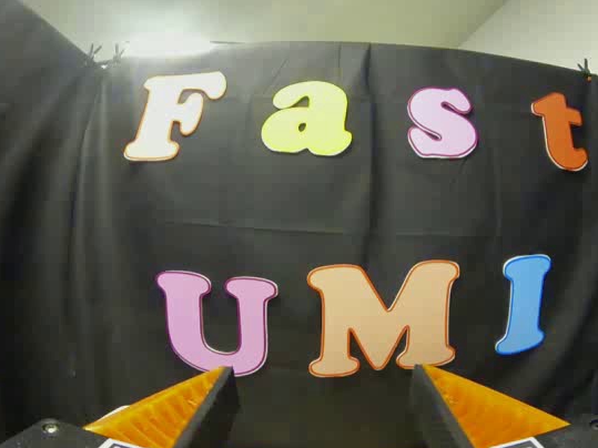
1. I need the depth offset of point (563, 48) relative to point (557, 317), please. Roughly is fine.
~260 mm
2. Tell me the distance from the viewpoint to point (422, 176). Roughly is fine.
~763 mm
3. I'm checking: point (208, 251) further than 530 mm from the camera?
Yes
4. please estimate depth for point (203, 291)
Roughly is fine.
~789 mm
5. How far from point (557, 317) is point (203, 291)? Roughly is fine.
~885 mm
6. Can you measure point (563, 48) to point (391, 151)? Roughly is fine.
~1057 mm
